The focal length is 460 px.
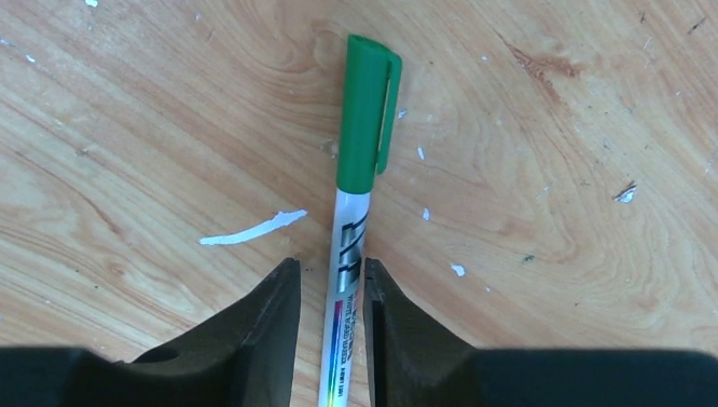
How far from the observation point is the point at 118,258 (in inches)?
5.50

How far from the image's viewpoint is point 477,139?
0.143 metres

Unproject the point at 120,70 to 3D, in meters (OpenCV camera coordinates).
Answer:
(-0.061, -0.034, 0.118)

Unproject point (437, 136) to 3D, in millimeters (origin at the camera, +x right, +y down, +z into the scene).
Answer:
(23, -20, 140)

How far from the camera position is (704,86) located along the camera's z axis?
14.7 centimetres

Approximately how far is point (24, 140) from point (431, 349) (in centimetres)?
11.8

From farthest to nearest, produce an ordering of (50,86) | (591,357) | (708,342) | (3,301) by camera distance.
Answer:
1. (708,342)
2. (3,301)
3. (50,86)
4. (591,357)

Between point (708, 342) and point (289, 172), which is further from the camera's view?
point (708, 342)

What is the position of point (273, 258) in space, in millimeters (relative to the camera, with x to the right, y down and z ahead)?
(-28, 18, 149)

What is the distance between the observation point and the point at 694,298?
0.618 feet

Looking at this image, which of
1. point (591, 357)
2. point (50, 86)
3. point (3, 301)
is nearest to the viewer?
point (591, 357)

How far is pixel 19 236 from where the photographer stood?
5.19 inches

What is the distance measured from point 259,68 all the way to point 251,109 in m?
0.011

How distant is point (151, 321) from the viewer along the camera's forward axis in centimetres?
15.1

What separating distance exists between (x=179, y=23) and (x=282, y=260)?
0.246 ft

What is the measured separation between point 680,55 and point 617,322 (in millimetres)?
103

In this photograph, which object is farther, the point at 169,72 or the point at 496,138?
the point at 496,138

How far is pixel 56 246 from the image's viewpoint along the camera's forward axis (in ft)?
0.443

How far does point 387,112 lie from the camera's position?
131 mm

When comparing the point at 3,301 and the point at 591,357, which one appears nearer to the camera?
the point at 591,357

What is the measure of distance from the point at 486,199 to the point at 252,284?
8.2 centimetres

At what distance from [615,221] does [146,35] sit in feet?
0.525

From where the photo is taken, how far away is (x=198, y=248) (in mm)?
143
